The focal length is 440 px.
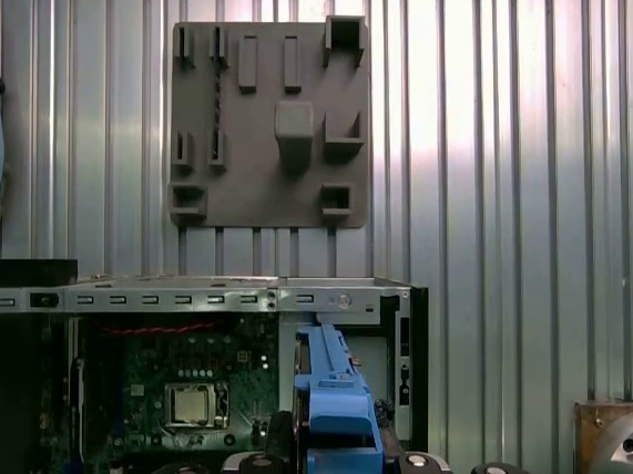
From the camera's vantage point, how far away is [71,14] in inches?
18.52

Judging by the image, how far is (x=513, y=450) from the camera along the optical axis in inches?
18.16

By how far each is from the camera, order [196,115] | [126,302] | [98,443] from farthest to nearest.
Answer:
1. [196,115]
2. [98,443]
3. [126,302]

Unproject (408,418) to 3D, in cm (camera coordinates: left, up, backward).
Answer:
(-6.3, -12.4, -29.6)

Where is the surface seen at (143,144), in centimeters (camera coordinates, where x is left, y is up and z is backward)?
(18.4, 9.8, -46.3)

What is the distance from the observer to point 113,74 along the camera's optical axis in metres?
0.467

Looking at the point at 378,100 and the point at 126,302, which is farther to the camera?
the point at 378,100

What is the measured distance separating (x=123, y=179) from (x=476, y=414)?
0.449 metres

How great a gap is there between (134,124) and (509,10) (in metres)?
0.424

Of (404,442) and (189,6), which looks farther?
(189,6)

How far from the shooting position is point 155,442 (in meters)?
0.431

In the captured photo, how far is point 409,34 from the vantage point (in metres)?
0.483

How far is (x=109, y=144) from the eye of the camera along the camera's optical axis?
46.2cm

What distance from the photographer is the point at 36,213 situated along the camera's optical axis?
453 mm

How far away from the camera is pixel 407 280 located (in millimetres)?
467

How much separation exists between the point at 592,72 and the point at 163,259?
0.503 m

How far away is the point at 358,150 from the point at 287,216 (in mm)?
99

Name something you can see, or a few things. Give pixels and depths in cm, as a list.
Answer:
- blue plastic carrier (337, 413): 12.1 cm
